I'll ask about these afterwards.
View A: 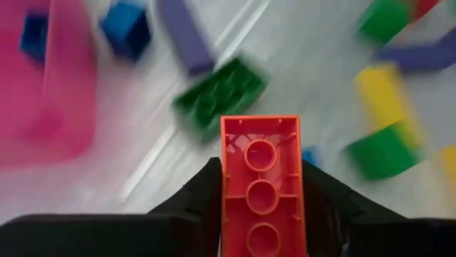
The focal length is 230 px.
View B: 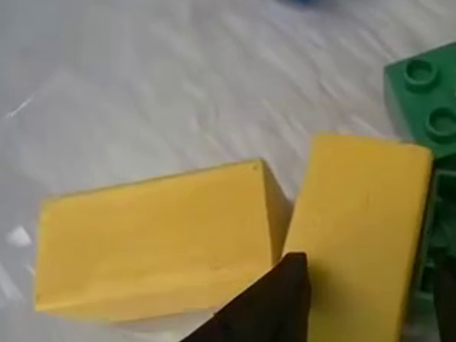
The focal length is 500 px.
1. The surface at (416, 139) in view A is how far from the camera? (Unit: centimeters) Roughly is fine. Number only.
18
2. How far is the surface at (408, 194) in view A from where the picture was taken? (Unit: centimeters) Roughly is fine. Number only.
18
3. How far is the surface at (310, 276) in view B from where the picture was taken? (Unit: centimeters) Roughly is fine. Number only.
11
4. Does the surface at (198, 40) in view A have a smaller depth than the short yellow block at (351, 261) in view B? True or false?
False.
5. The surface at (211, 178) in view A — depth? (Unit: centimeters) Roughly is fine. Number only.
8
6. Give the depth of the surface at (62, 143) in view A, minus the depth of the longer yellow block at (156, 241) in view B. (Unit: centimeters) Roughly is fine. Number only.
3
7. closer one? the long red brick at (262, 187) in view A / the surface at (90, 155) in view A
long red brick at (262, 187) in view A
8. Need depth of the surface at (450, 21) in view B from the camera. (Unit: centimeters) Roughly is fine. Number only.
16
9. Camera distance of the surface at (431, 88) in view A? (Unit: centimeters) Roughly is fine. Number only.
22
